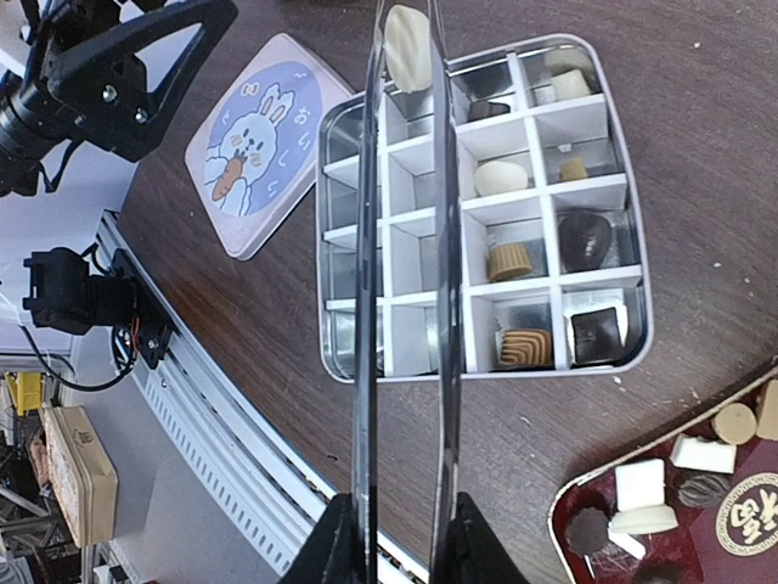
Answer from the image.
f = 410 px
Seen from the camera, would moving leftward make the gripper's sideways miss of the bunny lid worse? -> no
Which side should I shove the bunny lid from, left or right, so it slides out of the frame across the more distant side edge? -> left
